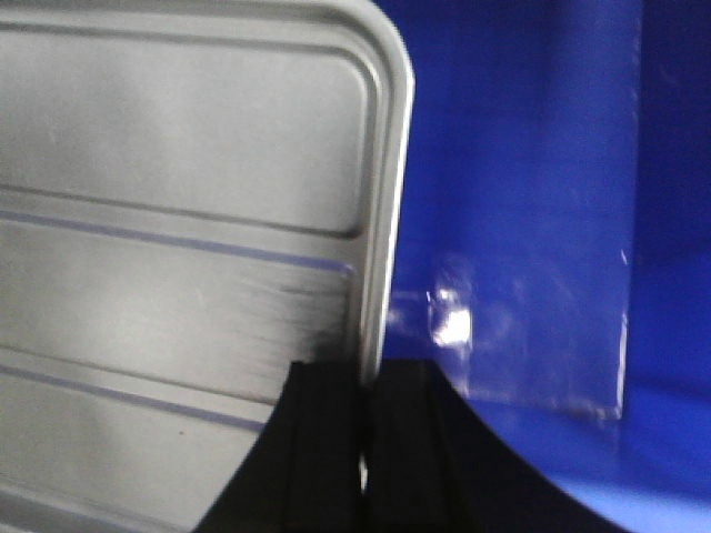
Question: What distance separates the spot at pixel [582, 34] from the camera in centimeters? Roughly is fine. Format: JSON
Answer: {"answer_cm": 33}

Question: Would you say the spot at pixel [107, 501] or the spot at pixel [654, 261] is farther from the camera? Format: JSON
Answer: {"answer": "spot at pixel [654, 261]"}

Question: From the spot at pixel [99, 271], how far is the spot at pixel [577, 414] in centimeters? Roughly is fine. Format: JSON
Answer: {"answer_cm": 26}

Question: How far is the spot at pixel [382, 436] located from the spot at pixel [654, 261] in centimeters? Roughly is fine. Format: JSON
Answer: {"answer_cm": 26}

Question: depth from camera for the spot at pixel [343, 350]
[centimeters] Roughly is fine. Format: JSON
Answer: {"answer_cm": 12}

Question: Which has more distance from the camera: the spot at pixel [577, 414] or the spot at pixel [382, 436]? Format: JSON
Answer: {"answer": "spot at pixel [577, 414]"}

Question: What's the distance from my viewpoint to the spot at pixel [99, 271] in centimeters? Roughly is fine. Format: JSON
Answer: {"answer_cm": 13}

